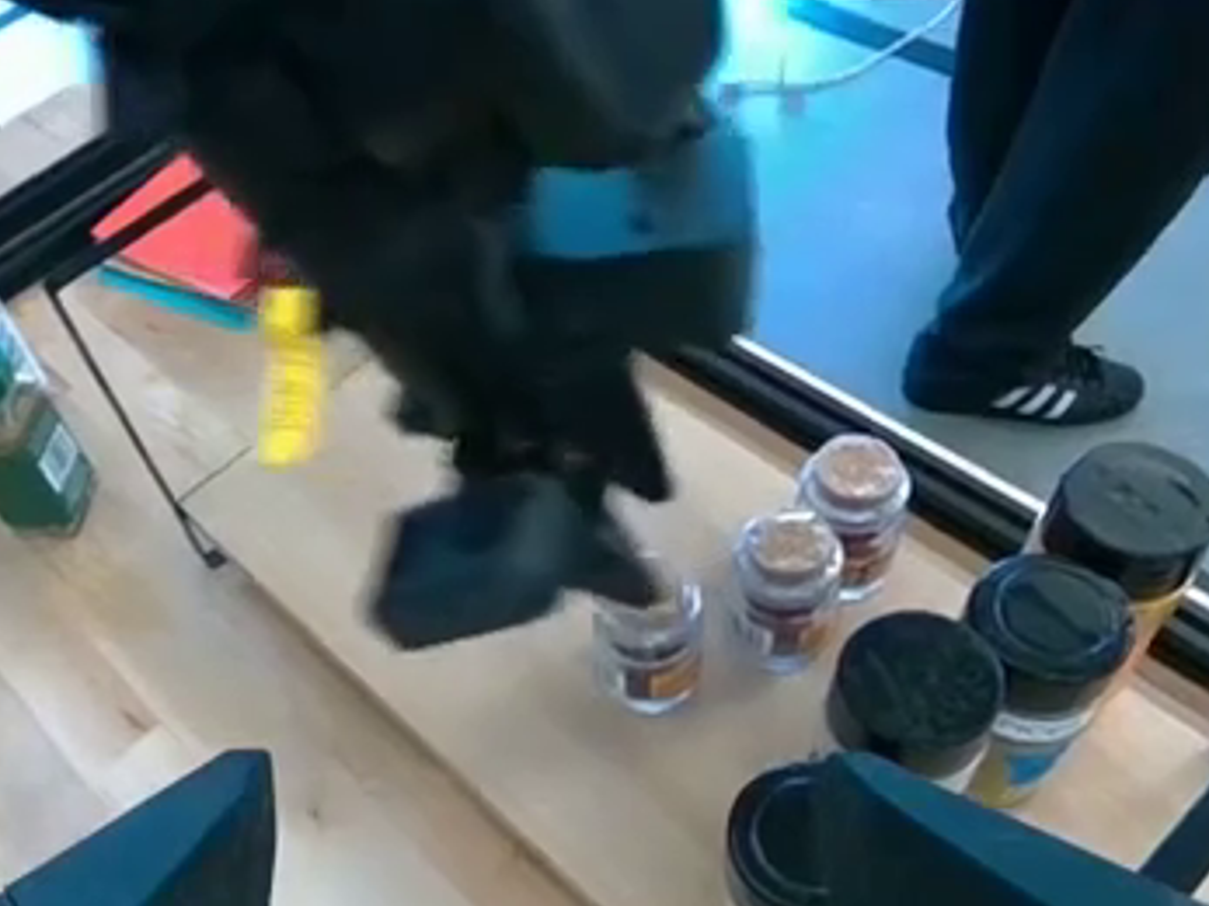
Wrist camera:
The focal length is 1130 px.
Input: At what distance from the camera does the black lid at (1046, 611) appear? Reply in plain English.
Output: The distance between the lens and the black lid at (1046, 611) is 32.3 cm.
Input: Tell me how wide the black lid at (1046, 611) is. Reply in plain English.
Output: From the image, the width of the black lid at (1046, 611) is estimated at 4.0 cm.
